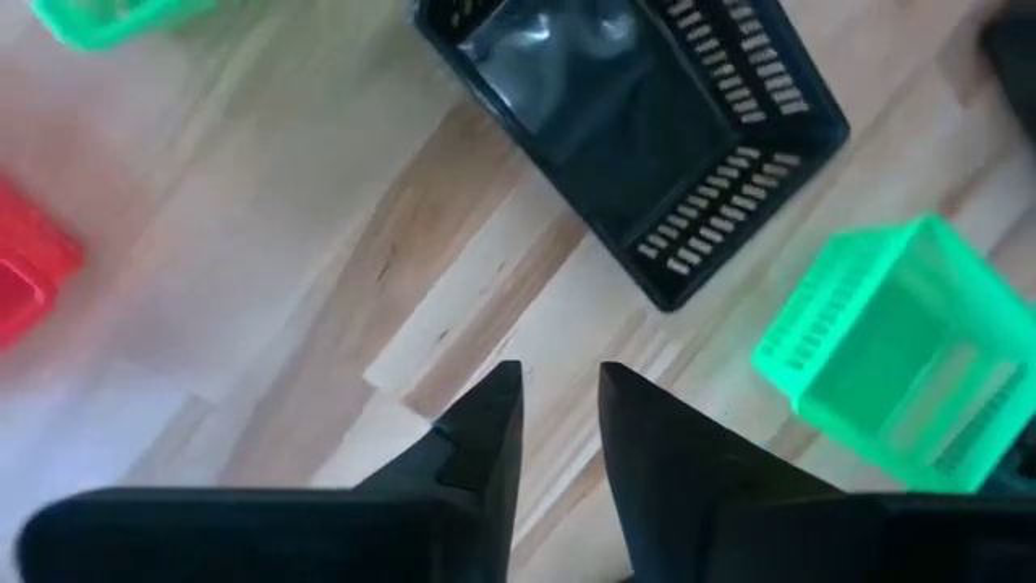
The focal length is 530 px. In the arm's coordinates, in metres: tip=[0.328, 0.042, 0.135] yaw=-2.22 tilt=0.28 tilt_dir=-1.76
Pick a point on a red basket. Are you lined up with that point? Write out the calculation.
Red basket: at (41, 256)
Going straight down, the gripper lands at: (466, 266)
Gap right in the picture ≈ -0.153 m
Gap up in the picture ≈ 0.017 m
Picture right, in the arm's axes = (cos(yaw), sin(yaw)) = (cos(-2.22), sin(-2.22)) = (-0.605, -0.797)
Picture up, in the arm's axes = (-sin(yaw), cos(yaw)) = (0.797, -0.605)
Move = gap right * picture right + gap up * picture up = -0.153 * (-0.605, -0.797) + 0.017 * (0.797, -0.605) = (0.106, 0.112) m
New position = tip + move = (0.328, 0.042) + (0.106, 0.112) = (0.434, 0.154) m
Length of the move = sqrt(0.106^2 + 0.112^2) = 0.154 m
Lined up (within 0.02 m)? 0.154 >= 0.02, so no
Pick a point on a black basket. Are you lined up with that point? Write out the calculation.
Black basket: at (659, 97)
Going straight down, the gripper lands at: (466, 266)
Gap right in the picture ≈ 0.096 m
Gap up in the picture ≈ 0.080 m
Picture right, in the arm's axes = (cos(yaw), sin(yaw)) = (cos(-2.22), sin(-2.22)) = (-0.605, -0.797)
Picture up, in the arm's axes = (-sin(yaw), cos(yaw)) = (0.797, -0.605)
Move = gap right * picture right + gap up * picture up = 0.096 * (-0.605, -0.797) + 0.080 * (0.797, -0.605) = (0.006, -0.125) m
New position = tip + move = (0.328, 0.042) + (0.006, -0.125) = (0.334, -0.083) m
Length of the move = sqrt(0.006^2 + (-0.125)^2) = 0.125 m
Lined up (within 0.02 m)? 0.125 >= 0.02, so no
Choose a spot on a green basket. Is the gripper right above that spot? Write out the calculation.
Green basket: at (897, 348)
Going straight down, the gripper lands at: (466, 266)
Gap right in the picture ≈ 0.270 m
Gap up in the picture ≈ -0.063 m
Picture right, in the arm's axes = (cos(yaw), sin(yaw)) = (cos(-2.22), sin(-2.22)) = (-0.605, -0.797)
Picture up, in the arm's axes = (-sin(yaw), cos(yaw)) = (0.797, -0.605)
Move = gap right * picture right + gap up * picture up = 0.270 * (-0.605, -0.797) + (-0.063) * (0.797, -0.605) = (-0.214, -0.177) m
New position = tip + move = (0.328, 0.042) + (-0.214, -0.177) = (0.114, -0.135) m
Length of the move = sqrt((-0.214)^2 + (-0.177)^2) = 0.278 m
Lined up (within 0.02 m)? 0.278 >= 0.02, so no
